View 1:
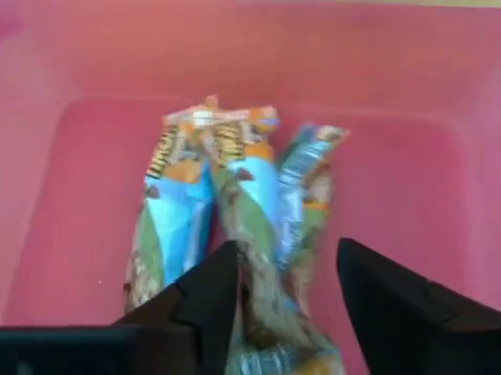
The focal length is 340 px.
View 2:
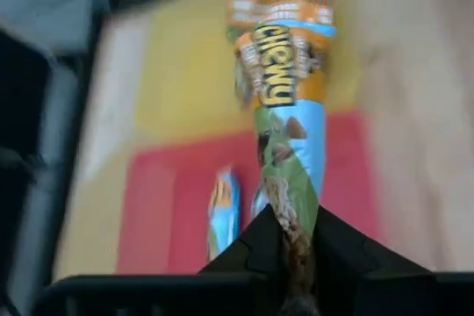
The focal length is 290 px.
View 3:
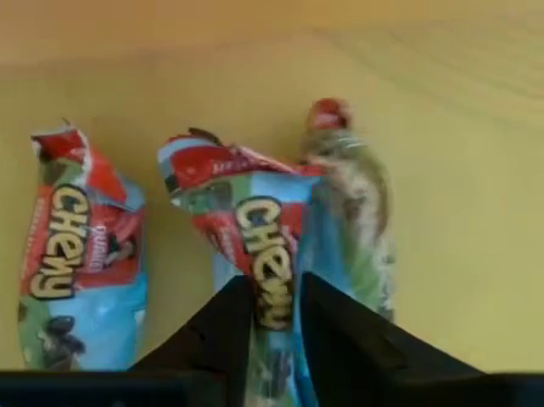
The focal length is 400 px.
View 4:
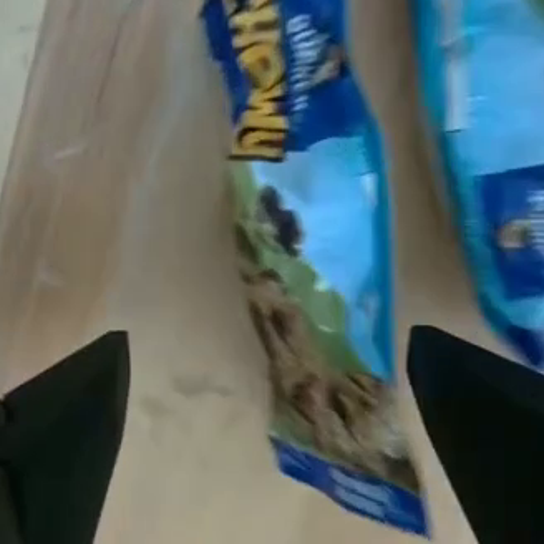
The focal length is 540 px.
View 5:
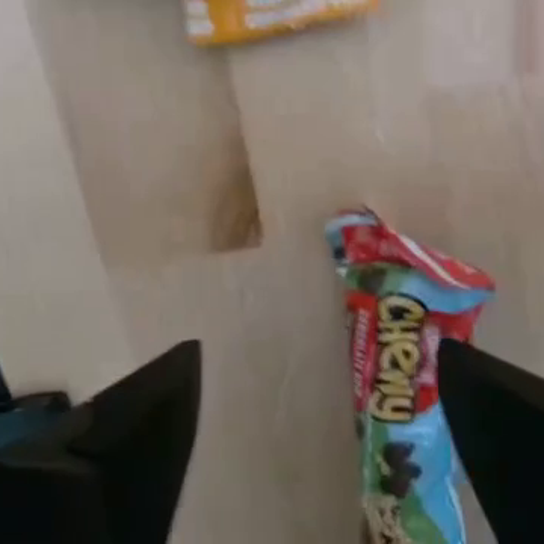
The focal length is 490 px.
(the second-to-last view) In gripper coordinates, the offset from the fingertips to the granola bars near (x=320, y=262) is 0.9 centimeters right, 1.9 centimeters up and 0.2 centimeters back.
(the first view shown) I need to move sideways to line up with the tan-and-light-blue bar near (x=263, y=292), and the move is 0.7 centimeters left.
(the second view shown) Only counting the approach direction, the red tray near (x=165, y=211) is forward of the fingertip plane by 21.6 centimeters.
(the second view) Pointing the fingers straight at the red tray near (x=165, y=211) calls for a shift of 13.3 centimeters left and 12.5 centimeters down.
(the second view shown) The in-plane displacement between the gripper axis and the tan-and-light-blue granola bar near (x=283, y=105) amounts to 0.3 centimeters left and 4.0 centimeters up.
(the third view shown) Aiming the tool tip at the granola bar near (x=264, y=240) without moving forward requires 0.3 centimeters left and 1.6 centimeters up.
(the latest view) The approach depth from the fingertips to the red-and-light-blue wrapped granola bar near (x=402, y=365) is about 0.6 centimeters.
